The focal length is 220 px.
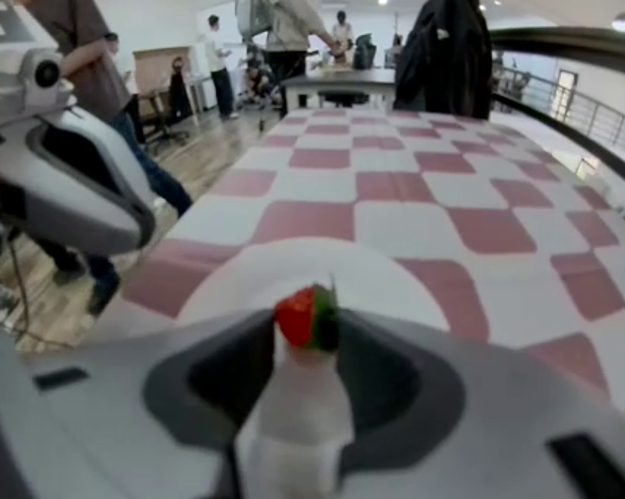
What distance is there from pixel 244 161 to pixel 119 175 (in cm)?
21.3

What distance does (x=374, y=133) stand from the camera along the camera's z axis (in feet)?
1.117

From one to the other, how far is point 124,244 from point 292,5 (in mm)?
1764

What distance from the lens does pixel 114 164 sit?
0.287ft

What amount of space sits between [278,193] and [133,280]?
158 mm

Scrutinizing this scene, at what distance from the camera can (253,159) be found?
28.4 cm

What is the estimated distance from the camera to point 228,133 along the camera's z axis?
2635 mm

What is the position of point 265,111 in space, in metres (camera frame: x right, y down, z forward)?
(-0.875, -2.519, 3.446)

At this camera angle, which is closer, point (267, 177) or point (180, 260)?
point (180, 260)

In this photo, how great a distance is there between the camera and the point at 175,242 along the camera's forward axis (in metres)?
0.177

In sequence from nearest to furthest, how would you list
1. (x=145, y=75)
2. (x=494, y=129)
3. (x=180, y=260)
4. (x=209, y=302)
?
(x=209, y=302)
(x=180, y=260)
(x=494, y=129)
(x=145, y=75)

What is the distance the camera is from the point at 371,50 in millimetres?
1545

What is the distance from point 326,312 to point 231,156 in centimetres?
235.7

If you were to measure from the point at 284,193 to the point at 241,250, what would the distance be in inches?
3.30

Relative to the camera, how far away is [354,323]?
105mm

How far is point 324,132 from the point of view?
352 mm

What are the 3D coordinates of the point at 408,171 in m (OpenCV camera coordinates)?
(0.120, -0.093, 0.247)

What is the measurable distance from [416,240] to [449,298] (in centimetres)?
5.5

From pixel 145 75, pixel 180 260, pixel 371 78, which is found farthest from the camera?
pixel 145 75

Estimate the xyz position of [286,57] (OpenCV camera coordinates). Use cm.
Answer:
(-17.8, -138.4, 120.5)

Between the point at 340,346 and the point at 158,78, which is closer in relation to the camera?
the point at 340,346

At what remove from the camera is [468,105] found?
454mm
